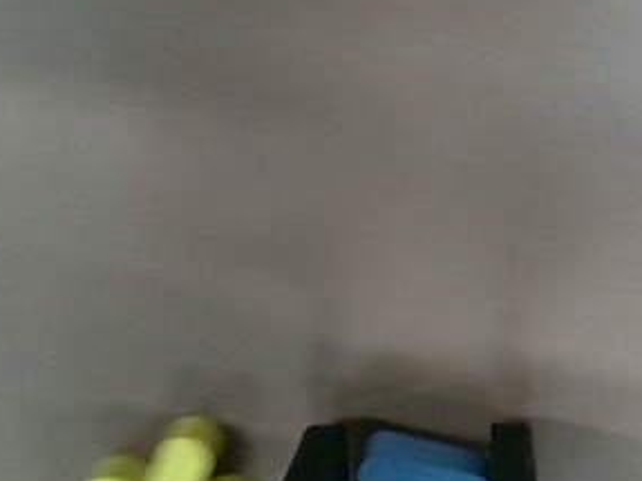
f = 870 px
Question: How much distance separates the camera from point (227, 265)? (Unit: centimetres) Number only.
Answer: 15.9

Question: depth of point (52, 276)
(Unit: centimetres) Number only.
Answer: 16.6

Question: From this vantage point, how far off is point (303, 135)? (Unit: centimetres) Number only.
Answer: 14.9

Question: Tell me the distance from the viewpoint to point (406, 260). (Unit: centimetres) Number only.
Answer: 15.3

